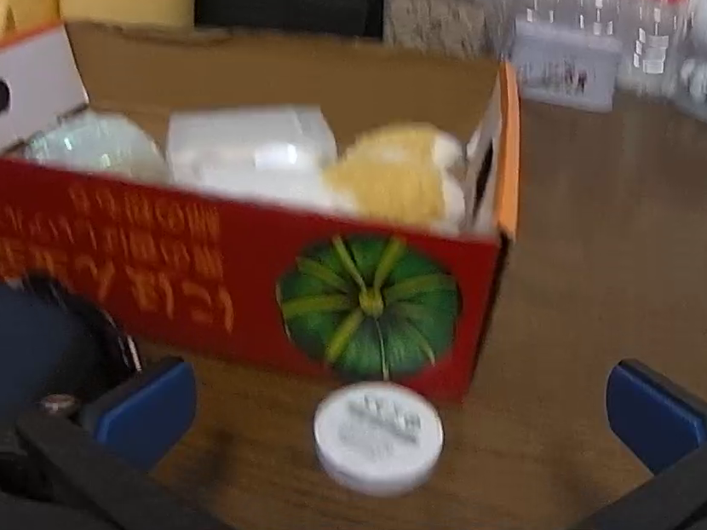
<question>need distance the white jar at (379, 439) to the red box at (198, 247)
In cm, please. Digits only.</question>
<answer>8.5</answer>
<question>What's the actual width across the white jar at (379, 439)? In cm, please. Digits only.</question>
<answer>4.1</answer>
